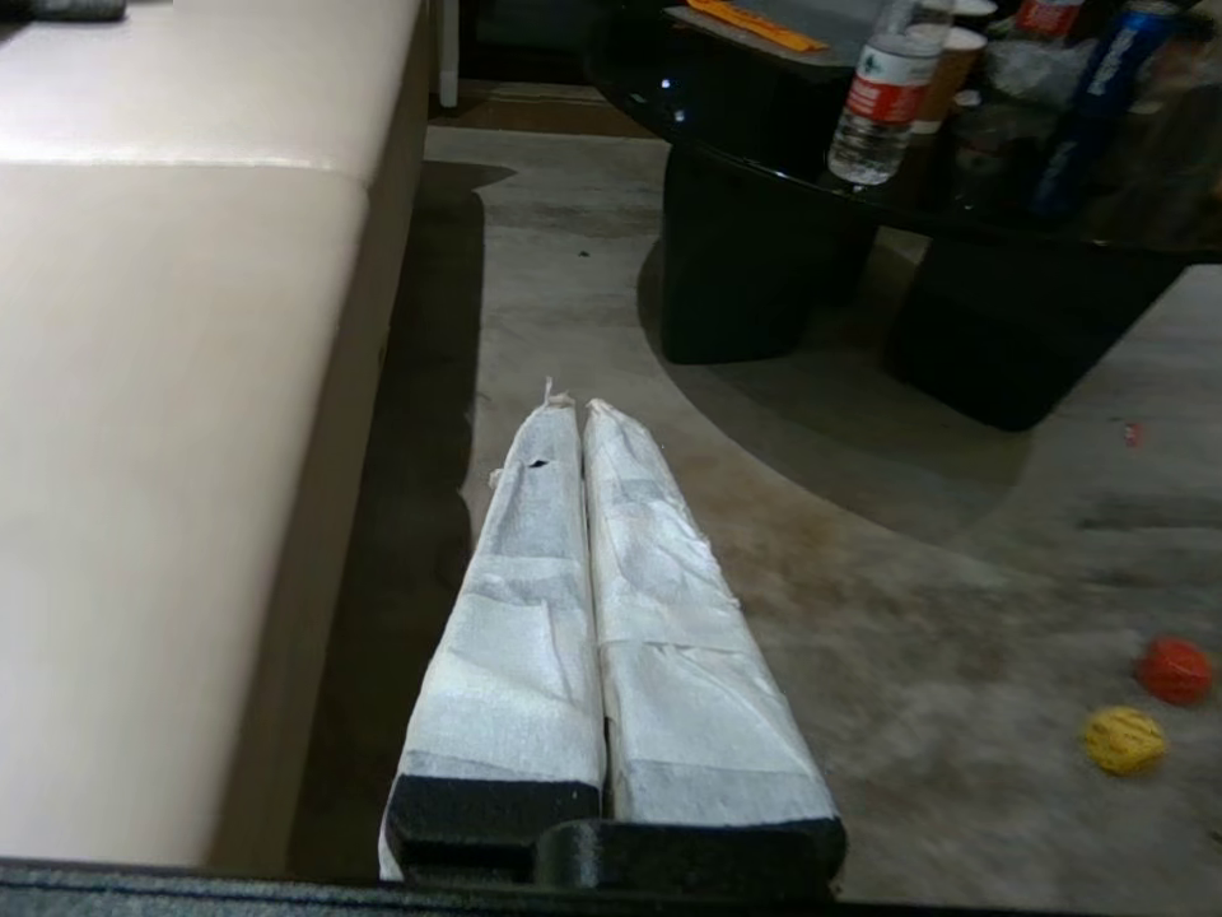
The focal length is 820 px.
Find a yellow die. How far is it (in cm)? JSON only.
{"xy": [1125, 740], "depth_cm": 81.3}
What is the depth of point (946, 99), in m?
0.89
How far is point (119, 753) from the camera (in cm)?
34.8
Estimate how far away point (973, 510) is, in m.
1.10
